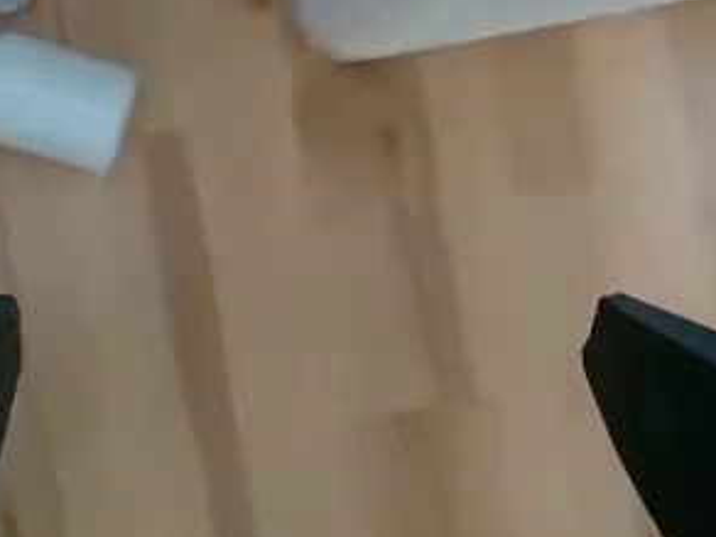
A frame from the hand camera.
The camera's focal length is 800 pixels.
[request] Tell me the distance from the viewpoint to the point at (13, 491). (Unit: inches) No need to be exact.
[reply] Around 11 inches
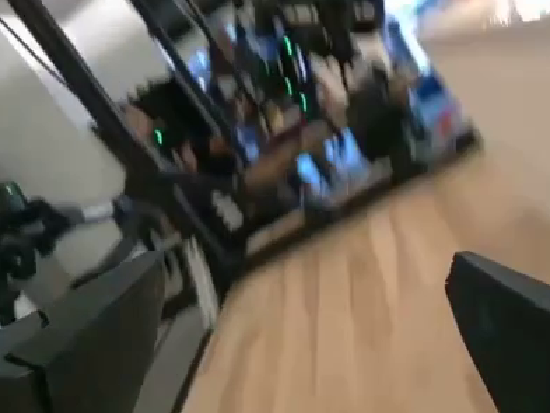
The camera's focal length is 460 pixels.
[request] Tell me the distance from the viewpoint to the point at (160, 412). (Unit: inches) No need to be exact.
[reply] Around 22 inches
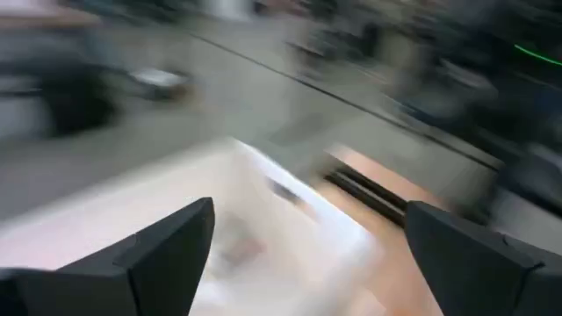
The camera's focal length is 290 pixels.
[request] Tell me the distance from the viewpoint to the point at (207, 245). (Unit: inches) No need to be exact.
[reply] Around 4 inches
